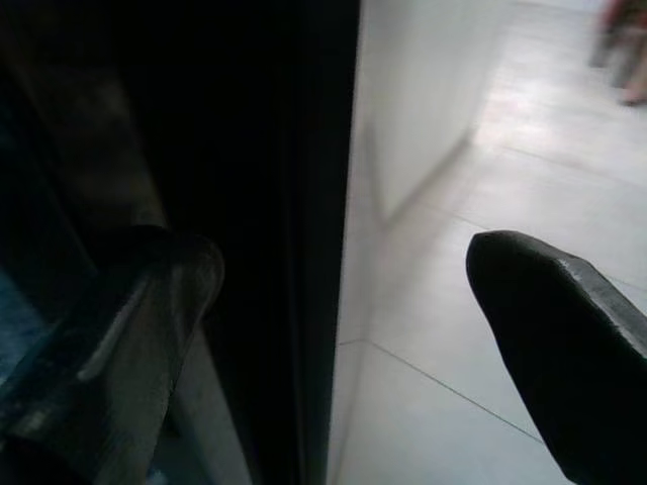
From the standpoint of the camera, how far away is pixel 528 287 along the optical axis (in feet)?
0.263

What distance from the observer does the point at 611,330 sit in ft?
0.199

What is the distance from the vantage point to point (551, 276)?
0.245 ft

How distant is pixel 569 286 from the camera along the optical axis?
0.233ft

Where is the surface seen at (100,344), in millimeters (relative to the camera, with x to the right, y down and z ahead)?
(-33, 16, 60)

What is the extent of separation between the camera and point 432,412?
81.4 cm

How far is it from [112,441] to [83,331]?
0.054 feet

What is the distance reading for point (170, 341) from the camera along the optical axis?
2.91 inches

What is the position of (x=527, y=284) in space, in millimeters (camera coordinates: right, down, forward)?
(40, 9, 81)

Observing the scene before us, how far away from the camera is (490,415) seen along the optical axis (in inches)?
32.08

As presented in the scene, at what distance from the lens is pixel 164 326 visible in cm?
7.4

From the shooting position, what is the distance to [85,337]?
0.198 ft

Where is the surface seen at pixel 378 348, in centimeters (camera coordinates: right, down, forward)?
(11.8, 24.0, 88.3)
